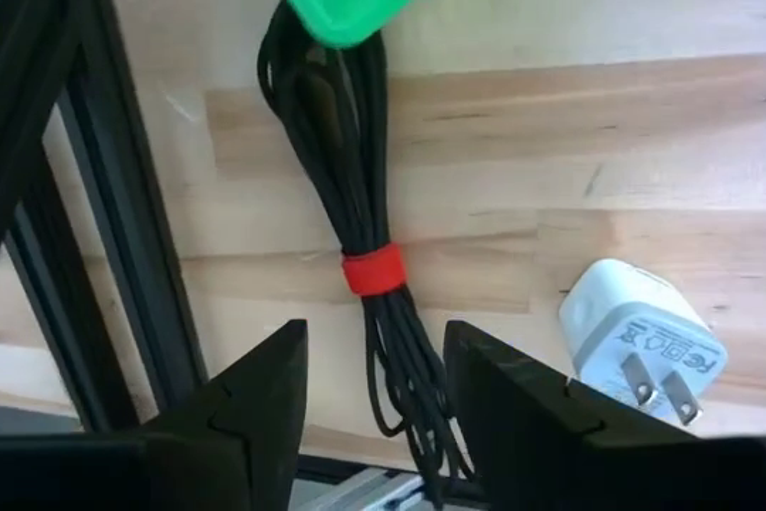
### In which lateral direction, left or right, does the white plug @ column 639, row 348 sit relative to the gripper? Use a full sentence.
To line up with the white plug @ column 639, row 348, the gripper must shift right.

